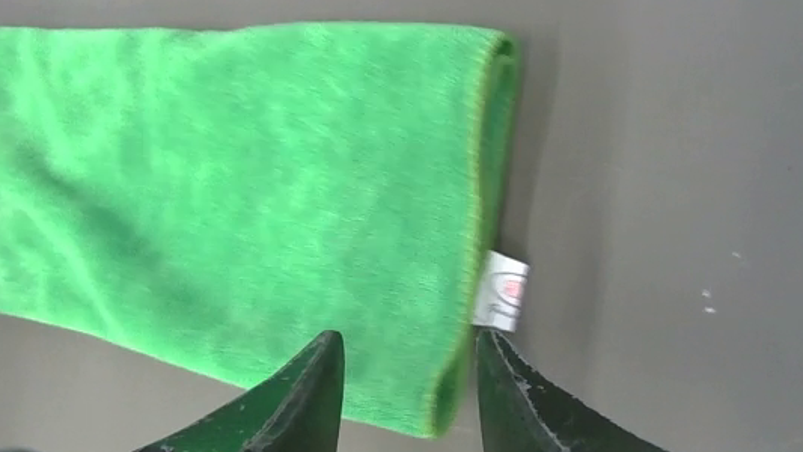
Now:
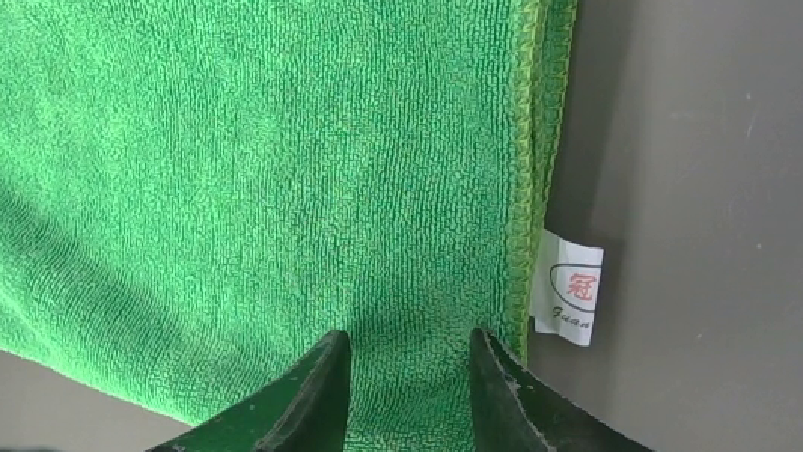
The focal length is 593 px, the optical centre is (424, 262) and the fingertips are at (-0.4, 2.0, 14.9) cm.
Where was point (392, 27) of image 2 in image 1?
[396, 110]
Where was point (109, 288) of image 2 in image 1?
[180, 285]
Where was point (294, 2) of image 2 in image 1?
[335, 94]
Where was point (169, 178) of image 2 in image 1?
[236, 207]
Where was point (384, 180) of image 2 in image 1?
[387, 207]
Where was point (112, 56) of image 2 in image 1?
[208, 124]
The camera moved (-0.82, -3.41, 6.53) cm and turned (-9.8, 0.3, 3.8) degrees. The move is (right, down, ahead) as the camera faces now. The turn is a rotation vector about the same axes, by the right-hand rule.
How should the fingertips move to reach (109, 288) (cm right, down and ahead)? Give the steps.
In image 1: (180, 285)
Lens distortion: small
Corrected for the turn = (180, 285) rotated by (9.8, -0.3, -3.8) degrees = (174, 200)
Shift in y = 200 - 288 = -88 px
Pixels from centre = 200 - 262 = -62 px
Depth = (focal length * move down - pixels from centre * move ahead) / shift = (593 * (-3.41) - (-62) * 6.53) / (-88) = (-2022.13 - (-404.86)) / (-88) = -1617.27 / (-88) = 18.4 cm
Right of the camera = (x - centre x) * depth / focal length = (109 - 424) * 18.4 / 593 = -9.8 cm
Down from the camera = (y - centre y) * depth / focal length = (288 - 262) * 18.4 / 593 = 0.8 cm
From the fingertips = (right, down, depth) - fingertips = (-9.8, 0.8, 18.4) - (-0.4, 2.0, 14.9) = (-9.4, -1.2, 3.5) cm
Between the fingers? no
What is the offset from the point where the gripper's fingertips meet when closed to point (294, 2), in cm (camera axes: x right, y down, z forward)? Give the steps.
In image 1: (335, 94)
Lens distortion: small
Corrected for the turn = (335, 94) rotated by (9.8, -0.3, -3.8) degrees = (311, -15)
Shift in x = 311 - 294 = 17 px
Pixels from centre = 311 - 424 = -113 px
Depth = (focal length * move right - pixels from centre * move ahead) / shift = (593 * (-0.82) - (-113) * 6.53) / 17 = (-486.26 - (-737.89)) / 17 = 251.63 / 17 = 14.8 cm
Right of the camera = (x - centre x) * depth / focal length = (294 - 424) * 14.8 / 593 = -3.2 cm
Down from the camera = (y - centre y) * depth / focal length = (2 - 262) * 14.8 / 593 = -6.5 cm
From the fingertips = (right, down, depth) - fingertips = (-3.2, -6.5, 14.8) - (-0.4, 2.0, 14.9) = (-2.8, -8.5, -0.1) cm
Between the fingers? no
